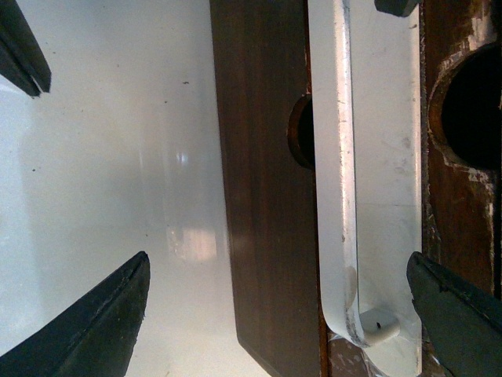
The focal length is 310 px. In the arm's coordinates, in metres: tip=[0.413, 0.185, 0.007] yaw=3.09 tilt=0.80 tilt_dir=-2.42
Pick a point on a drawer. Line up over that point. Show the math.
Drawer: at (384, 157)
Going straight down, the gripper lands at: (131, 220)
Error right in the picture ≈ 0.044 m
Error up in the picture ≈ 0.037 m
Picture right, in the arm's axes = (cos(yaw), sin(yaw)) = (cos(3.09), sin(3.09)) = (-0.999, 0.052)
Picture up, in the arm's axes = (-sin(yaw), cos(yaw)) = (-0.052, -0.999)
Move = error right × picture right + error up × picture up = 0.044 × (-0.999, 0.052) + 0.037 × (-0.052, -0.999) = (-0.046, -0.035) m
New position = tip + move = (0.413, 0.185) + (-0.046, -0.035) = (0.367, 0.150) m
Distance to move = √((-0.046)² + (-0.035)²) = 0.058 m
Lined up before moving (within 0.02 m)? 0.058 ≥ 0.02, so no
